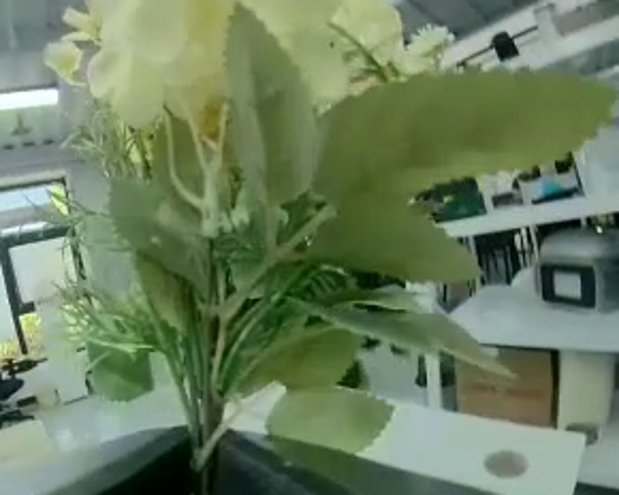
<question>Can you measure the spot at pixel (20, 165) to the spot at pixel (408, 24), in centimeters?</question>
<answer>around 359.4 centimeters</answer>
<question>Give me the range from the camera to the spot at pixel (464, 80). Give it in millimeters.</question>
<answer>around 82 millimeters</answer>
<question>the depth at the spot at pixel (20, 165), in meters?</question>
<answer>around 2.451 meters</answer>
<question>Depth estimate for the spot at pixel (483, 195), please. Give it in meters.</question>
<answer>around 1.069 meters</answer>
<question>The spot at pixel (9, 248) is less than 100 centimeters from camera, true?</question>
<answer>no</answer>
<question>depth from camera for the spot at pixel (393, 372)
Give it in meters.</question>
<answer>around 1.811 meters</answer>
